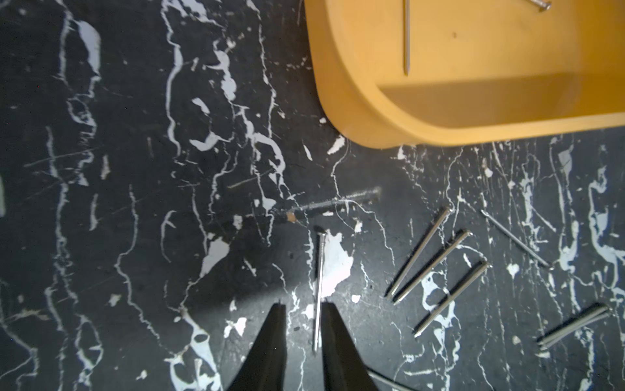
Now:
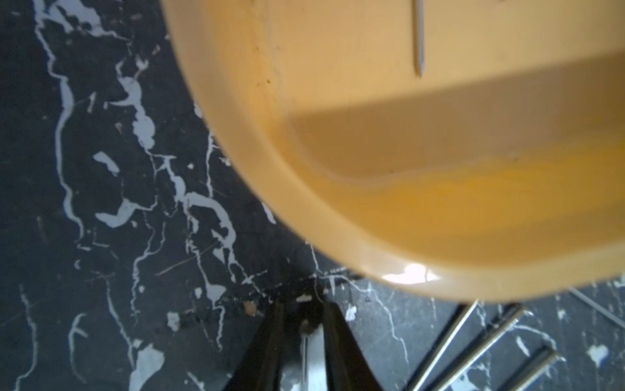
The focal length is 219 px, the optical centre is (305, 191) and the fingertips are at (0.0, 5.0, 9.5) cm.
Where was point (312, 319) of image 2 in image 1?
[333, 229]
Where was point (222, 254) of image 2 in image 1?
[275, 177]
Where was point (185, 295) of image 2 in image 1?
[247, 204]
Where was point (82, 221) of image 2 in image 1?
[179, 144]
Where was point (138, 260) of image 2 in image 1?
[217, 175]
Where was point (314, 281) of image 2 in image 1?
[335, 202]
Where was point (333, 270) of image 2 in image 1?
[348, 196]
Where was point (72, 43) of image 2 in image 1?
[185, 24]
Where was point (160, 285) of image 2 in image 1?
[231, 195]
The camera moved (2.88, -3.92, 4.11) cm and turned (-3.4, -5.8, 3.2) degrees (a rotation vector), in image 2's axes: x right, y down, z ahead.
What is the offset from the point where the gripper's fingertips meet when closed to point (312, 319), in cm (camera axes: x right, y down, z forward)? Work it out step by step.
Match in image 1: (333, 229)
Lens distortion: small
Without the rotation = (333, 229) rotated by (3.4, 5.8, -3.2) degrees = (357, 214)
Parallax in y = 214 - 319 = -105 px
Pixels from centre = 214 - 191 = 23 px
Depth = (focal length * move down - pixels from centre * move ahead) / parallax = (219 * (-3.92) - 23 * 4.11) / (-105) = (-858.48 - 94.53) / (-105) = -953.01 / (-105) = 9.1 cm
Right of the camera: about 0.3 cm
Down from the camera: about 5.0 cm
From the fingertips = (right, down, depth) - fingertips = (0.3, 5.0, 9.1) - (0.0, 5.0, 9.5) = (0.3, 0.0, -0.4) cm
Would closing now pinch that exact spot? yes
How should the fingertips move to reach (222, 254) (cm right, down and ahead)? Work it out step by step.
Match in image 1: (275, 177)
Lens distortion: small
Without the rotation = (275, 177) rotated by (3.4, 5.8, -3.2) degrees = (296, 165)
Parallax in y = 165 - 254 = -89 px
Pixels from centre = 165 - 191 = -26 px
Depth = (focal length * move down - pixels from centre * move ahead) / parallax = (219 * (-3.92) - (-26) * 4.11) / (-89) = (-858.48 - (-106.86)) / (-89) = -751.62 / (-89) = 8.4 cm
Right of the camera = (x - centre x) * depth / focal length = (222 - 305) * 8.4 / 219 = -3.2 cm
Down from the camera = (y - centre y) * depth / focal length = (254 - 191) * 8.4 / 219 = 2.4 cm
From the fingertips = (right, down, depth) - fingertips = (-3.2, 2.4, 8.4) - (0.0, 5.0, 9.5) = (-3.2, -2.6, -1.1) cm
Would closing now pinch that exact spot? no
